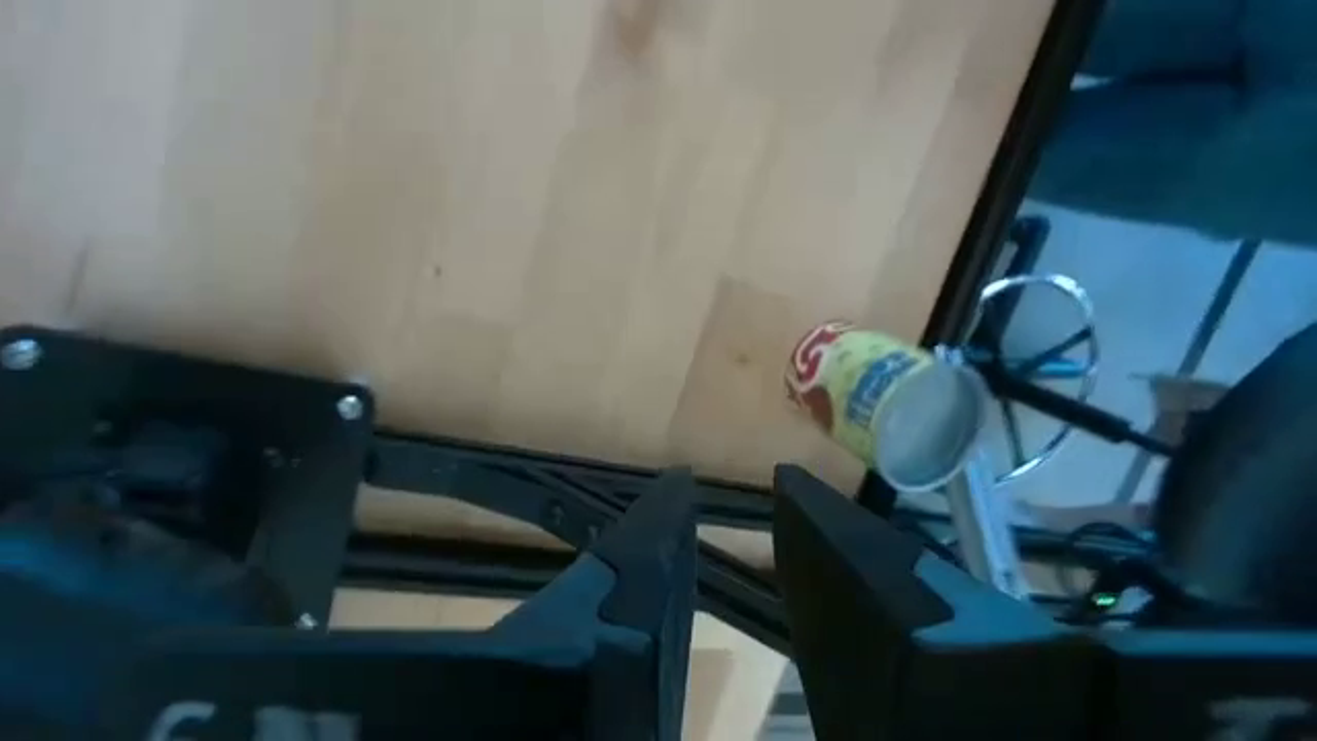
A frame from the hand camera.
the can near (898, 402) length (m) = 0.099
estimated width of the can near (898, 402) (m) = 0.056
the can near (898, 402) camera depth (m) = 0.297
